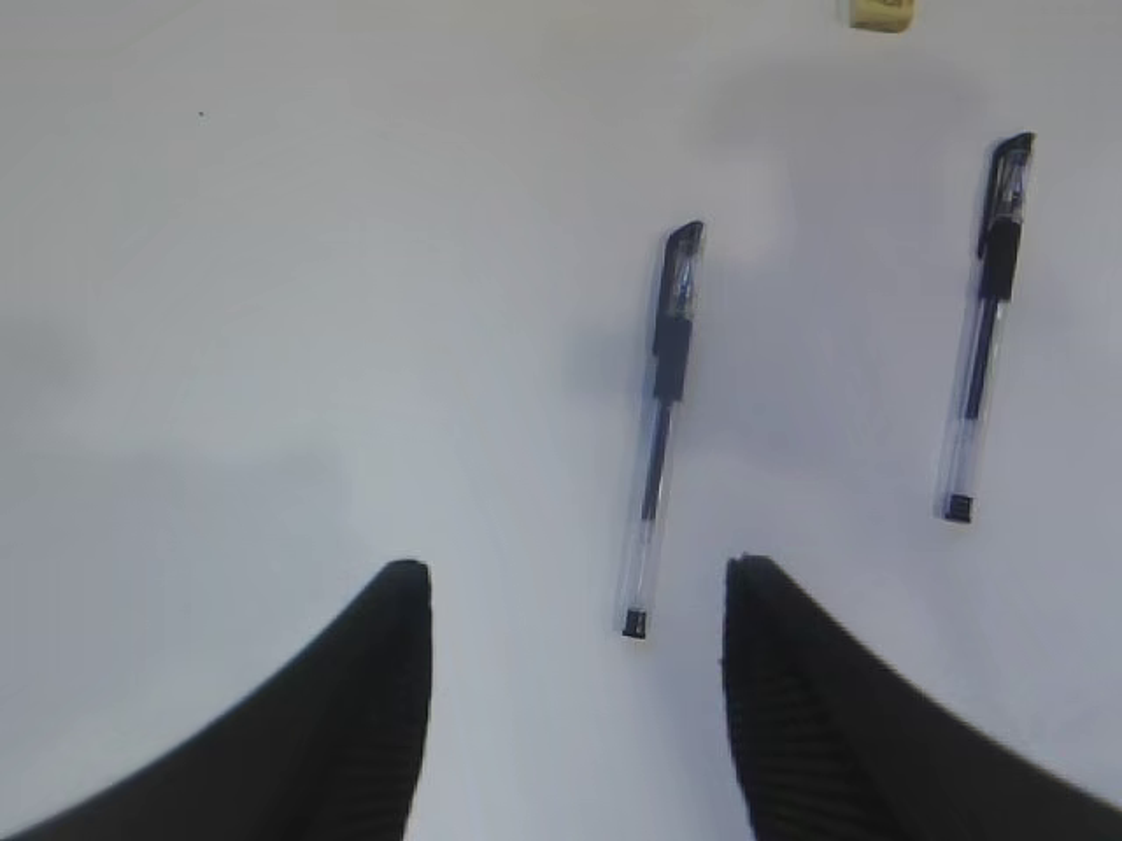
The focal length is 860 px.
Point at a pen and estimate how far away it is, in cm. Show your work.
Location: (1003, 218)
Endpoints: (955, 521), (1015, 137)
Apparent size = sqrt((1015 - 955)**2 + (521 - 137)**2) = 389 px
Real size ~ 14.8 cm
Depth = focal length * real size / apparent size = 860 * 14.8 / 389 = 32.7 cm
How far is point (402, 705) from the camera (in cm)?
10.2
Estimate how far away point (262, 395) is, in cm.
31.1
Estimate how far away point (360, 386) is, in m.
0.312
